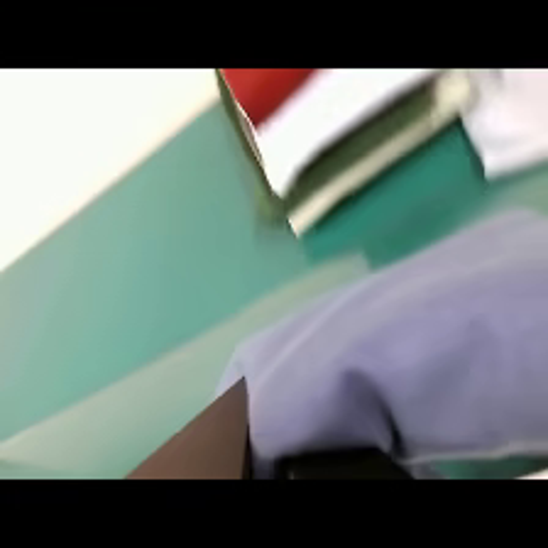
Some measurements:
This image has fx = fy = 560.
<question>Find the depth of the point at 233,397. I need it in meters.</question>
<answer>0.148m</answer>
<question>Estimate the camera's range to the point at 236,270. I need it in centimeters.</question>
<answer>58.1cm</answer>
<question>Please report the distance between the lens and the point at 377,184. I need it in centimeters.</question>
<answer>49.2cm</answer>
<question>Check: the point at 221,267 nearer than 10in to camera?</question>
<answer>no</answer>
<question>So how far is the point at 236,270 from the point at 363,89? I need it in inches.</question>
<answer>9.0in</answer>
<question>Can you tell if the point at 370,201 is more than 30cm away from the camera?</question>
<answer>yes</answer>
